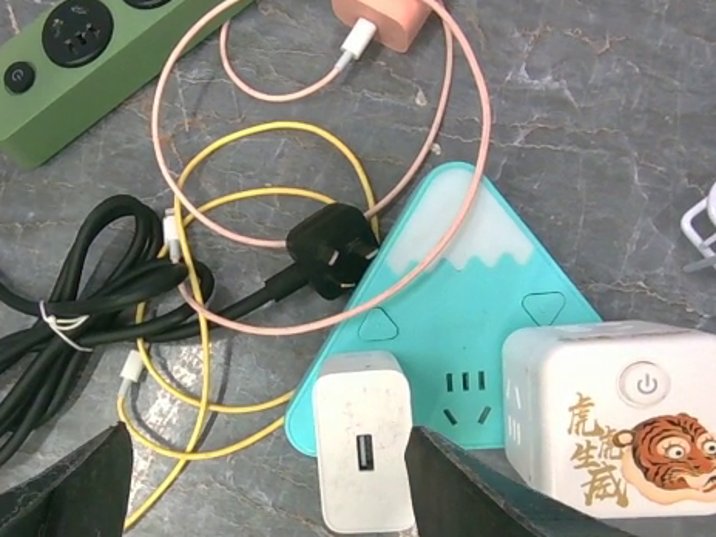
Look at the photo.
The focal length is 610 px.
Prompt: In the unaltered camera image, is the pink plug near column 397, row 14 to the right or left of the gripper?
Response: Right.

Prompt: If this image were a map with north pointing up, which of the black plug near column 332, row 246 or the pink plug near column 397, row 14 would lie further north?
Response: The pink plug.

